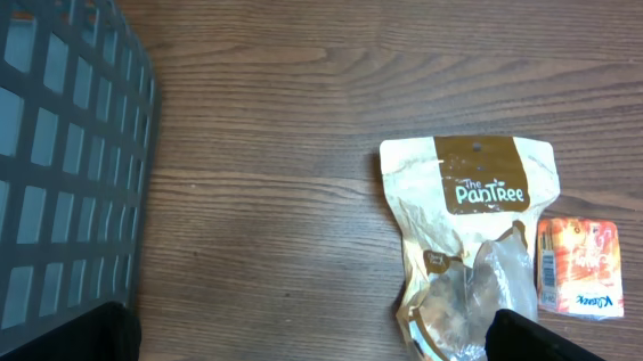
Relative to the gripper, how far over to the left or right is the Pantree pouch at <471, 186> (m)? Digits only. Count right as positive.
0.123
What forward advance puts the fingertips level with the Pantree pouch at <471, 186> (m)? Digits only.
0.185
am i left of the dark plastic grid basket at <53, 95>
No.
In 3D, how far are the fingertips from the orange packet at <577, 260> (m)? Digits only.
0.289
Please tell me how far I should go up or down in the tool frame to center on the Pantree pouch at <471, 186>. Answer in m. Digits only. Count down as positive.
0.046
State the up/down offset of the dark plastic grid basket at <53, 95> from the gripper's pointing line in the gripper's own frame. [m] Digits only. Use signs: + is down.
-0.038
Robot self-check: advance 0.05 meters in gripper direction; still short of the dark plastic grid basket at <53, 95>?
Yes.
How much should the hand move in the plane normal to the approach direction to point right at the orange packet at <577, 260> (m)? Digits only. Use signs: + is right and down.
0.213, 0.102
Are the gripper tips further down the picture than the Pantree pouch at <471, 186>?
Yes.
